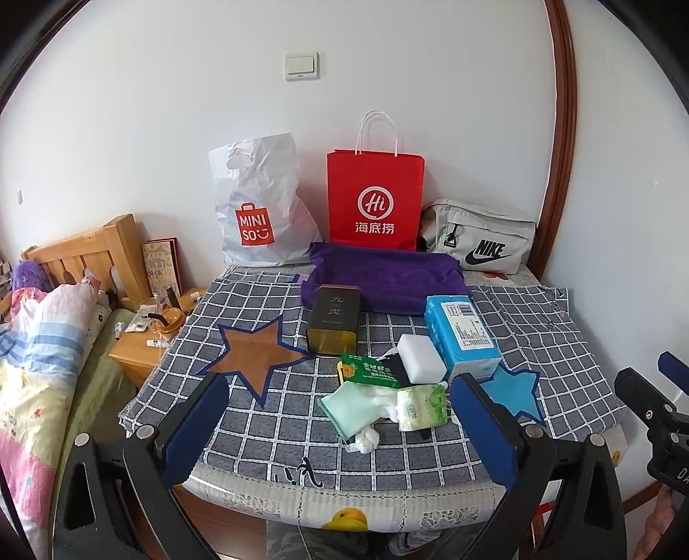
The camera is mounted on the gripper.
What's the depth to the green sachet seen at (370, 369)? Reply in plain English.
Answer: I'd say 35.4 centimetres.
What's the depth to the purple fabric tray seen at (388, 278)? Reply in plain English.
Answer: I'd say 60.9 centimetres.
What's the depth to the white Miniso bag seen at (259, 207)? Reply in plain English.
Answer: I'd say 52.3 centimetres.
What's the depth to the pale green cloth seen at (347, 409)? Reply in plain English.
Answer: I'd say 31.5 centimetres.
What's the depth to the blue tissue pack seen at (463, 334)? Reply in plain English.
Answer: I'd say 38.9 centimetres.
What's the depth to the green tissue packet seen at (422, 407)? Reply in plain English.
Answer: I'd say 29.9 centimetres.
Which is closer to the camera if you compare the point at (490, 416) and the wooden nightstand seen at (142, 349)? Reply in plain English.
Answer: The point at (490, 416) is closer.
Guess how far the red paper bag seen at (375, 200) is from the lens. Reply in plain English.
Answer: About 59.3 centimetres from the camera.
